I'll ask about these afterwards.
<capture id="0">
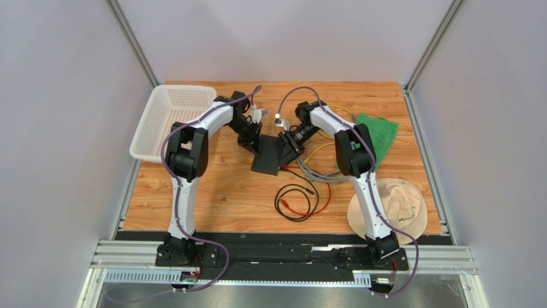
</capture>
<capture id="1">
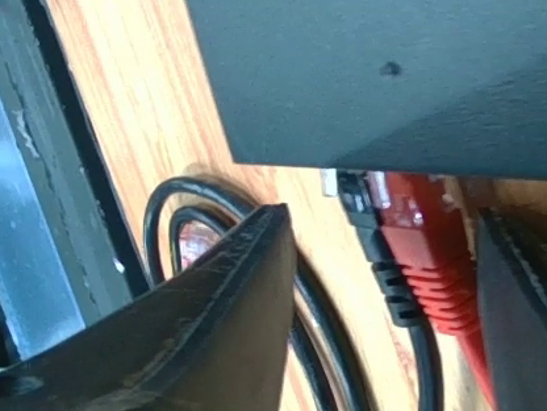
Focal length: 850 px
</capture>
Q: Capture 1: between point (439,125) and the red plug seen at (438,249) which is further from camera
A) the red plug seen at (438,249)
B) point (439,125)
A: A
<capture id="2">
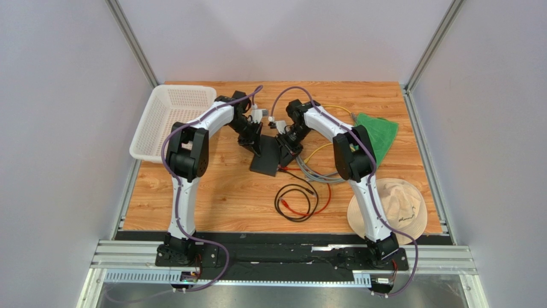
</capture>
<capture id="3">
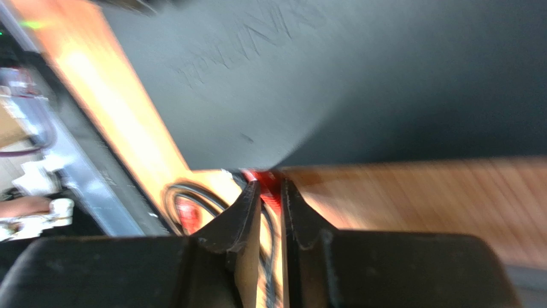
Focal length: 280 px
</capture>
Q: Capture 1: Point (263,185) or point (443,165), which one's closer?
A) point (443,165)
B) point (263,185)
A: A
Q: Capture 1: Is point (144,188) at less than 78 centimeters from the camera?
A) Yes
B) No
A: A
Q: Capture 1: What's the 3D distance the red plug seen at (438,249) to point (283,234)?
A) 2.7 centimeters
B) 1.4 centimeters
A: A
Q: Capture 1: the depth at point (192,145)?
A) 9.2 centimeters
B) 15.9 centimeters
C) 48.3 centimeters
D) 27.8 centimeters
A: D
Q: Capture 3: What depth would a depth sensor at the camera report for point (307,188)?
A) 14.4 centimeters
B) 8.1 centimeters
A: A
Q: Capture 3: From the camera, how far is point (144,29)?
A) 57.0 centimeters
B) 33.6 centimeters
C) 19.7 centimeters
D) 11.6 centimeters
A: D
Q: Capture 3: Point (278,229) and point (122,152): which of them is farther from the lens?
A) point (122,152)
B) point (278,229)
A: A
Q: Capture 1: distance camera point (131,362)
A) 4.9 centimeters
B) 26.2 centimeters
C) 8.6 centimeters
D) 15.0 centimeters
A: C
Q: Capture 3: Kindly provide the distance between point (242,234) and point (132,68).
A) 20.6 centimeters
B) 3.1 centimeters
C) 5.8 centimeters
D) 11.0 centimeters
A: D
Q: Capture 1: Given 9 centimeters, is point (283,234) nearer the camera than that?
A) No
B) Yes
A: A
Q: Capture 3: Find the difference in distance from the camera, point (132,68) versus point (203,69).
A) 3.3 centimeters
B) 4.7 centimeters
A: A
